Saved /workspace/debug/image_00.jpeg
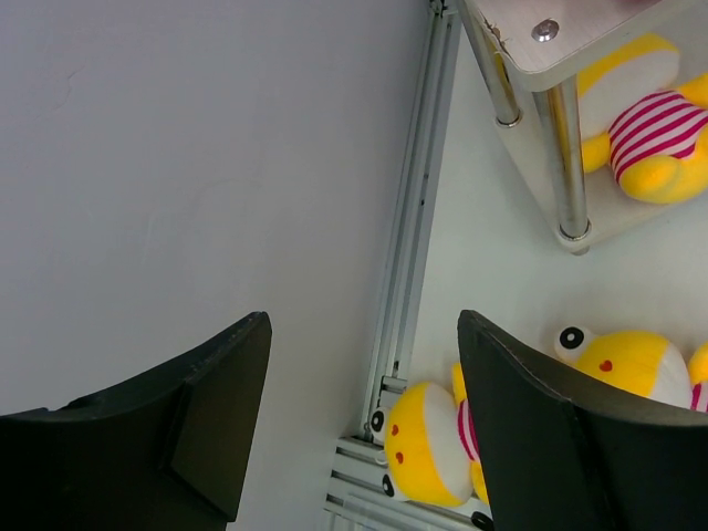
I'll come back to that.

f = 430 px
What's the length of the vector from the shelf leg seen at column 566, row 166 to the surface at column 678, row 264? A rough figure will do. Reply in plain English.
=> Straight line: 24cm.
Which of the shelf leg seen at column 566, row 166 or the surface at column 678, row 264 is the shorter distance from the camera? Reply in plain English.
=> The shelf leg seen at column 566, row 166 is nearer.
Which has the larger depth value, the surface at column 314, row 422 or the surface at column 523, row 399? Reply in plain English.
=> The surface at column 314, row 422 lies farther out.
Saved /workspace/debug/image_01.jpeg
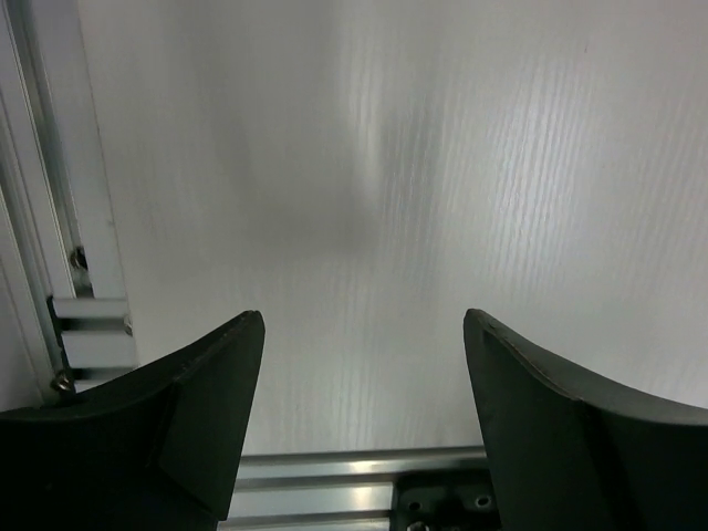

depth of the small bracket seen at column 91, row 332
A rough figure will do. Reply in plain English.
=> Roughly 21cm from the viewpoint.
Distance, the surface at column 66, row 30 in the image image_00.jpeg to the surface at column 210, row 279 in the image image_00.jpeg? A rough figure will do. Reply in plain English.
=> About 21cm apart.
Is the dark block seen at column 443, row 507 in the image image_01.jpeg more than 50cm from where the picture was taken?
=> nope
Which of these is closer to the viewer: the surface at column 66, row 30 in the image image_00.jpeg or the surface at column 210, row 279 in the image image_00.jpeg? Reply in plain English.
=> It's the surface at column 66, row 30 in the image image_00.jpeg.
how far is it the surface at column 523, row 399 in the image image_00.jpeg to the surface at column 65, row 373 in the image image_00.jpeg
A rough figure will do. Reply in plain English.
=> ~31cm
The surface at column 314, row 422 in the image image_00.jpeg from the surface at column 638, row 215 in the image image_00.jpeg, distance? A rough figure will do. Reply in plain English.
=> Roughly 43cm in a straight line.
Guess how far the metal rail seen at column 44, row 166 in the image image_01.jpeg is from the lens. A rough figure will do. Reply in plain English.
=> Estimated at 18cm.
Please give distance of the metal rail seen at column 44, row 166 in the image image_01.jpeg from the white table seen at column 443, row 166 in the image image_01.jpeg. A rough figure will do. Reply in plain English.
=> Estimated: 17cm.
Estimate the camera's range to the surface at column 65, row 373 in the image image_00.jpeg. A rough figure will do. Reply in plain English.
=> 29cm or so.
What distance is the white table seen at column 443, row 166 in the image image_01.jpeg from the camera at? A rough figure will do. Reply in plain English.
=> Somewhere near 18cm.
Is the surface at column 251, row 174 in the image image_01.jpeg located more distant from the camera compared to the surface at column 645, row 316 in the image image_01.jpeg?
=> nope
